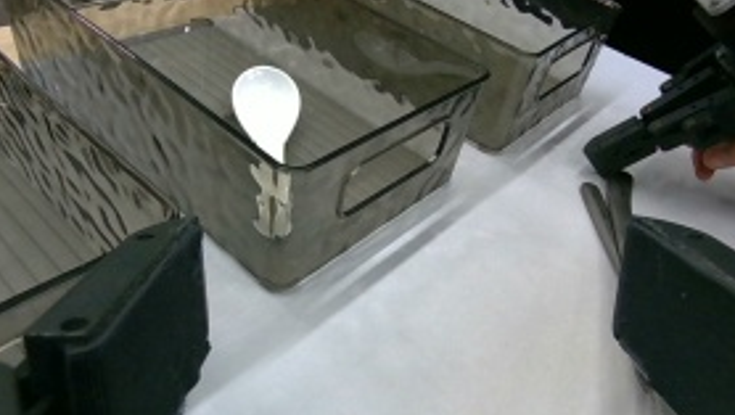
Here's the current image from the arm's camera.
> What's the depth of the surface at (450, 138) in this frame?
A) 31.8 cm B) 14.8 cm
A
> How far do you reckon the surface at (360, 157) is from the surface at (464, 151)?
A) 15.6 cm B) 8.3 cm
A
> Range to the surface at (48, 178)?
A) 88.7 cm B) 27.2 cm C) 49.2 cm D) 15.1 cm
B
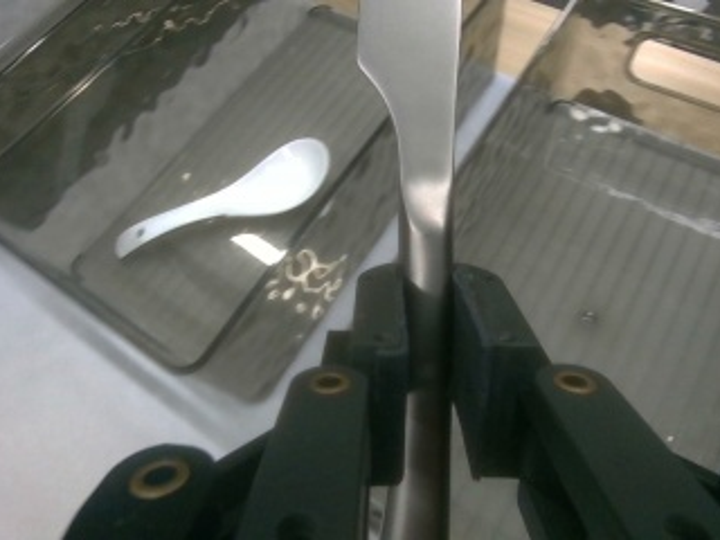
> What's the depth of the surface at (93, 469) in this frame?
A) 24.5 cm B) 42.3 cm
A
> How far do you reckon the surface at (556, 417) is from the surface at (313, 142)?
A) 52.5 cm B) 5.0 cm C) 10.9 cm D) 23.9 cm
D
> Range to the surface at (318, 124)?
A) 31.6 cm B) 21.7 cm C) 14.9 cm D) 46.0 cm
A
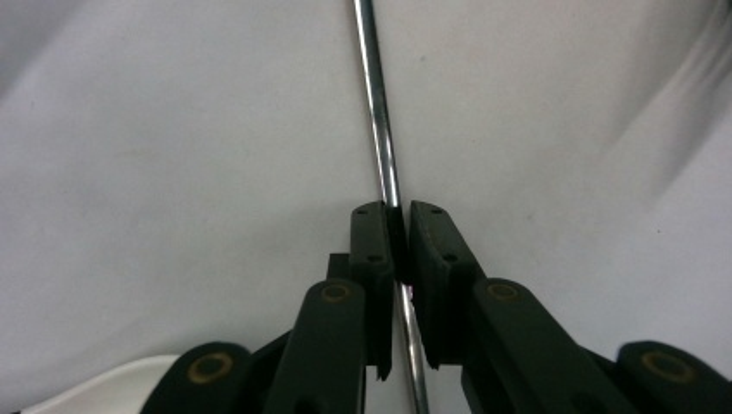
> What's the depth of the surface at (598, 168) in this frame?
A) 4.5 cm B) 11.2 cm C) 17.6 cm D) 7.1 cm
B
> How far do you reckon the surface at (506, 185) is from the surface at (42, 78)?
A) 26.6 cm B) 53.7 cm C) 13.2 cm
C
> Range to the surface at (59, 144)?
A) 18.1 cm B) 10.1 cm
B
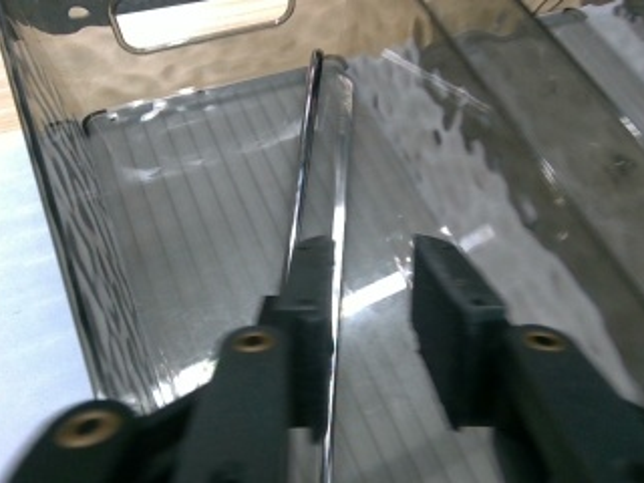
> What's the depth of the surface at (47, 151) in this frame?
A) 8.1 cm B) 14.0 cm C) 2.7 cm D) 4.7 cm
B
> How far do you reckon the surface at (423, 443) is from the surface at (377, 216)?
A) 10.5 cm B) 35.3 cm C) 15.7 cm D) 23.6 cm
A
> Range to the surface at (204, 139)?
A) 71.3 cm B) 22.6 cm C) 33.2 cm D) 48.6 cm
B
